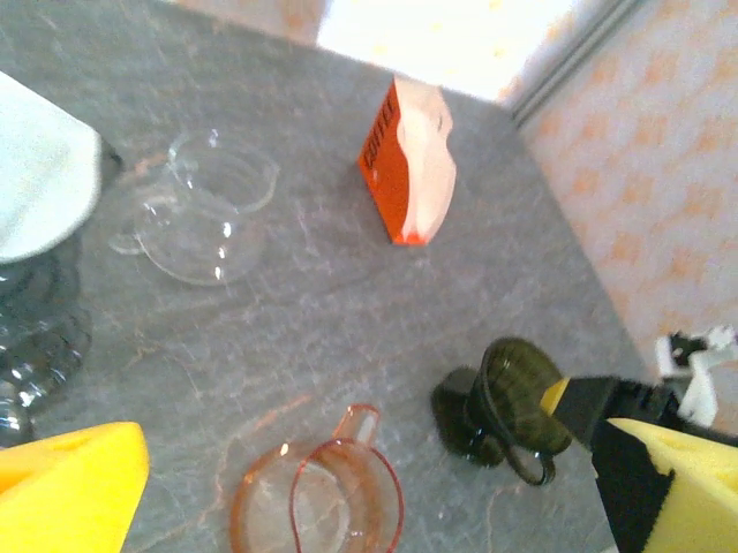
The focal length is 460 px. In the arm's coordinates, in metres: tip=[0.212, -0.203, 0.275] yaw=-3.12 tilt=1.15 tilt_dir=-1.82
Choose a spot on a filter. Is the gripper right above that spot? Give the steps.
Filter: at (40, 173)
Spot straight below the gripper: (160, 547)
Error right in the image ~ -0.109 m
Error up in the image ~ 0.128 m
Image right, in the arm's axes = (cos(yaw), sin(yaw)) = (cos(-3.12), sin(-3.12)) = (-1.000, -0.022)
Image up, in the arm's axes = (-sin(yaw), cos(yaw)) = (0.022, -1.000)
Move = error right * image right + error up * image up = -0.109 * (-1.000, -0.022) + 0.128 * (0.022, -1.000) = (0.112, -0.126) m
Goal = tip + move = (0.212, -0.203) + (0.112, -0.126) = (0.324, -0.329) m
Distance to move = sqrt(0.112**2 + (-0.126)**2) = 0.169 m
Lined up (within 0.02 m)? 0.169 >= 0.02, so no
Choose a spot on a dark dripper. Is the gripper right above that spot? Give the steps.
Dark dripper: at (507, 403)
Spot straight below the gripper: (160, 547)
Error right in the image ~ 0.265 m
Error up in the image ~ 0.123 m
Image right, in the arm's axes = (cos(yaw), sin(yaw)) = (cos(-3.12), sin(-3.12)) = (-1.000, -0.022)
Image up, in the arm's axes = (-sin(yaw), cos(yaw)) = (0.022, -1.000)
Move = error right * image right + error up * image up = 0.265 * (-1.000, -0.022) + 0.123 * (0.022, -1.000) = (-0.262, -0.129) m
Goal = tip + move = (0.212, -0.203) + (-0.262, -0.129) = (-0.050, -0.332) m
Distance to move = sqrt((-0.262)**2 + (-0.129)**2) = 0.292 m
Lined up (within 0.02 m)? 0.292 >= 0.02, so no
